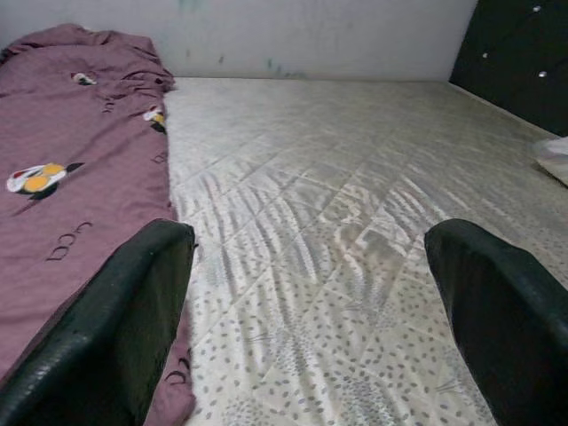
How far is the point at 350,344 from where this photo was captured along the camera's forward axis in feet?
1.570

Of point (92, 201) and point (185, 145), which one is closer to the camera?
point (92, 201)

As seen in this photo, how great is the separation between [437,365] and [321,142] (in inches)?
25.08

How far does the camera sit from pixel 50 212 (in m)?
0.602

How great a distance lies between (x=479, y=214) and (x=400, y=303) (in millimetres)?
352

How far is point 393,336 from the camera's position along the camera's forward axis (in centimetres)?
49.6

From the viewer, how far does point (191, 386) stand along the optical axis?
1.324 ft

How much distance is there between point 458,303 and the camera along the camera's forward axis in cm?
8.9

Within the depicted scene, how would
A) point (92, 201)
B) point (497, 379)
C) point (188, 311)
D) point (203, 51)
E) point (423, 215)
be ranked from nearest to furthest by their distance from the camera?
point (497, 379)
point (188, 311)
point (92, 201)
point (423, 215)
point (203, 51)

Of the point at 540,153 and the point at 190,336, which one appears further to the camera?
the point at 540,153

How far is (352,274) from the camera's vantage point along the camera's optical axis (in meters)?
0.583

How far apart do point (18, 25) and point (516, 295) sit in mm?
1434

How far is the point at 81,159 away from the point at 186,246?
75.9cm

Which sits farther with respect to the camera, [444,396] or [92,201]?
[92,201]

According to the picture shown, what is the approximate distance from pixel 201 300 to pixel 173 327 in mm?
447

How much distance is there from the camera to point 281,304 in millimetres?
520

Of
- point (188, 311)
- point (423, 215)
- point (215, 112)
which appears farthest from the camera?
point (215, 112)

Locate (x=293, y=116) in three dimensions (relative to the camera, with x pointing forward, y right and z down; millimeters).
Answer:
(1093, 22, -280)

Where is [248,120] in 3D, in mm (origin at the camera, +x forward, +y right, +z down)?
(1038, -107, -256)

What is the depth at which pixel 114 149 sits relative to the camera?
774mm

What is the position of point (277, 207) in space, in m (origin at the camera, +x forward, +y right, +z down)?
(0.710, -0.017, -0.003)

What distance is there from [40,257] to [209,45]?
0.995 metres

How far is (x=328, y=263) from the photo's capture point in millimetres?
598
